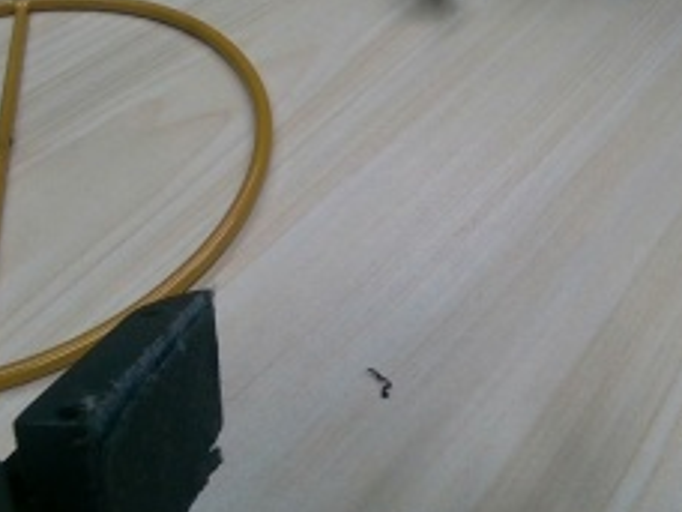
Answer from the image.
Pixel (115,247) appears at a camera distance of 18.4 cm.
The distance between the lens and pixel (255,175) is 19.2 cm.
The distance from the camera to pixel (189,432) comes out to 8.6 cm.
The camera is separated from pixel (396,133) by 20.3 cm.
The distance between the lens and pixel (650,160) is 19.0 cm.
Pixel (489,199) sits 18.6 cm from the camera.
